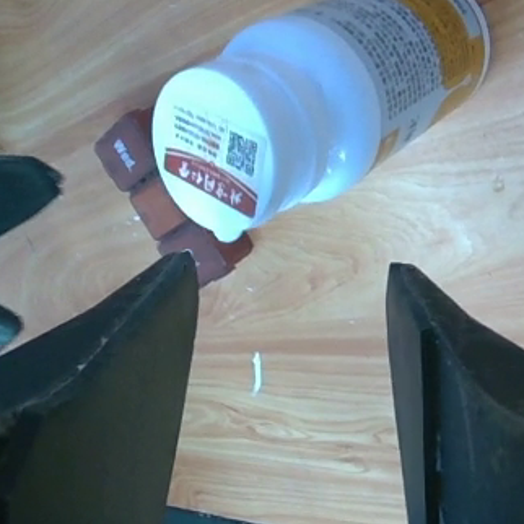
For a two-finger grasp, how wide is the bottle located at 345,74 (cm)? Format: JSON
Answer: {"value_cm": 4.5}
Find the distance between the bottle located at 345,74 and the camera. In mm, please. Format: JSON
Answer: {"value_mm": 166}
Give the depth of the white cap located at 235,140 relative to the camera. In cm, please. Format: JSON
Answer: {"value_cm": 15.4}
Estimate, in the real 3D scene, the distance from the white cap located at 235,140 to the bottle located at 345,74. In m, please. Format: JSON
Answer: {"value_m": 0.032}
